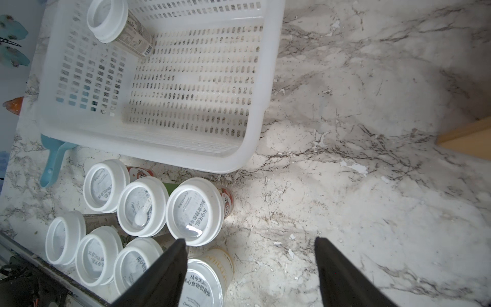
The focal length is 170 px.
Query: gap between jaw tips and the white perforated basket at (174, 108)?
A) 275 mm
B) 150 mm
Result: A)
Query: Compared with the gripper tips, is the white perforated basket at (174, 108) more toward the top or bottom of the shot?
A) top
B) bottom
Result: A)
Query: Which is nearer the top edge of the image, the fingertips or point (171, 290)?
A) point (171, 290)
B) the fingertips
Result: B)
